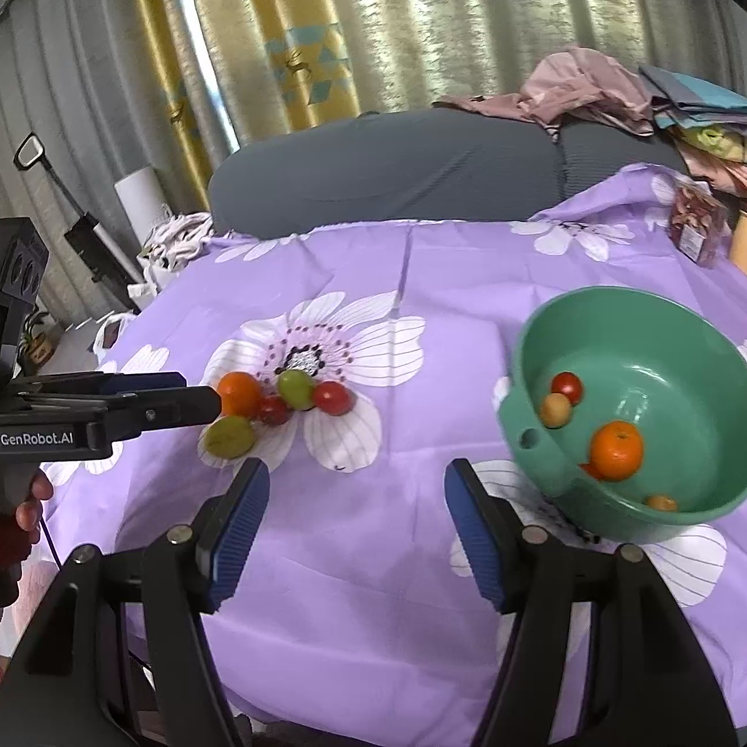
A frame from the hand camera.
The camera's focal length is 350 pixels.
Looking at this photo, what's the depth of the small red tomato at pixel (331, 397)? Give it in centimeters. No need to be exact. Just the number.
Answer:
29
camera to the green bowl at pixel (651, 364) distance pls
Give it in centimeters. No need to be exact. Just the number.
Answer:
23
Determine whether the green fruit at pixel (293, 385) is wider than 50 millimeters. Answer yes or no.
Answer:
No.
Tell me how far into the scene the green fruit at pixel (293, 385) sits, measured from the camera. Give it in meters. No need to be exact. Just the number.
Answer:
0.30
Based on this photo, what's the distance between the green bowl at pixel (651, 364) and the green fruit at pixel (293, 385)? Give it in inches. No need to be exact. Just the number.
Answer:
13
